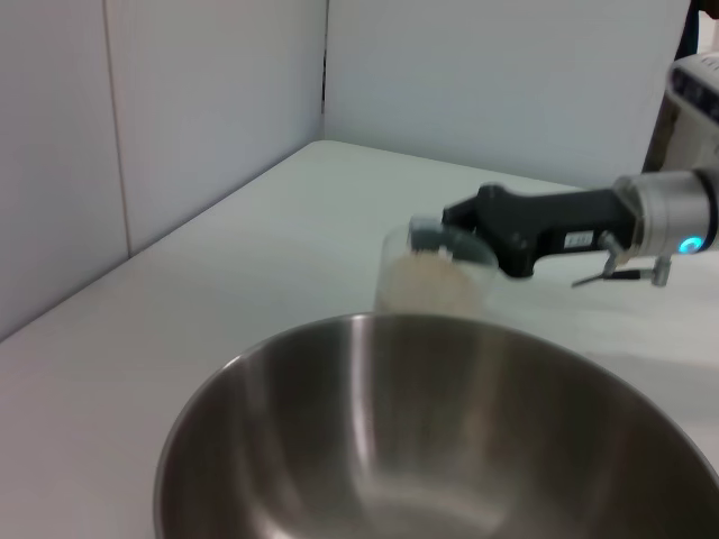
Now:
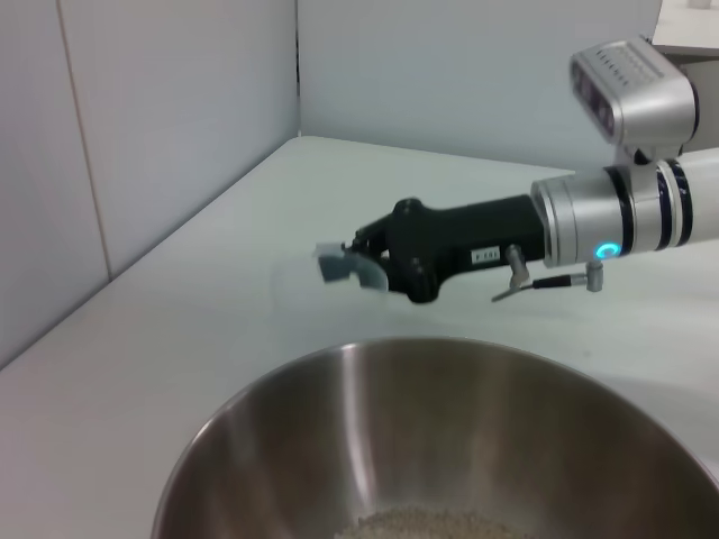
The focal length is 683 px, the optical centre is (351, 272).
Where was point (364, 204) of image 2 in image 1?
[378, 207]
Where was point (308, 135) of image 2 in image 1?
[329, 139]
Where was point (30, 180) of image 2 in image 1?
[66, 149]
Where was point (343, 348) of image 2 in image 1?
[353, 318]
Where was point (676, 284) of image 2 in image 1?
[677, 301]
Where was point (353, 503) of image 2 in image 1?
[353, 470]
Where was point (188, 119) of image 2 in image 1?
[216, 111]
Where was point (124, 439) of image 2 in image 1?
[135, 399]
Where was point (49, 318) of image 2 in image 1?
[70, 285]
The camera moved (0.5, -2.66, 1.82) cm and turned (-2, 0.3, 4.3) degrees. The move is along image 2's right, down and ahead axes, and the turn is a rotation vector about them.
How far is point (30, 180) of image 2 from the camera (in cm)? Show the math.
In image 1: (66, 149)
Lens distortion: small
With the camera's turn undone = (66, 149) rotated by (2, -0.3, -4.3) degrees = (51, 146)
Shift in y = 146 − 180 = -34 px
Pixels from centre = 146 − 272 = -126 px
Depth = (focal length × move down − pixels from centre × move ahead) ÷ shift = (683 × (-2.66) − (-126) × 1.82) ÷ (-34) = (-1816.78 − (-229.32)) ÷ (-34) = -1587.46 ÷ (-34) = 46.7 cm
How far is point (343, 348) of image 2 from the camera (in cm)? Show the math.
In image 1: (353, 318)
Lens distortion: small
With the camera's turn undone = (353, 318) rotated by (2, -0.3, -4.3) degrees = (352, 294)
Shift in y = 294 − 348 = -54 px
Pixels from centre = 294 − 272 = 22 px
Depth = (focal length × move down − pixels from centre × move ahead) ÷ shift = (683 × (-2.66) − 22 × 1.82) ÷ (-54) = (-1816.78 − 40.04) ÷ (-54) = -1856.82 ÷ (-54) = 34.4 cm
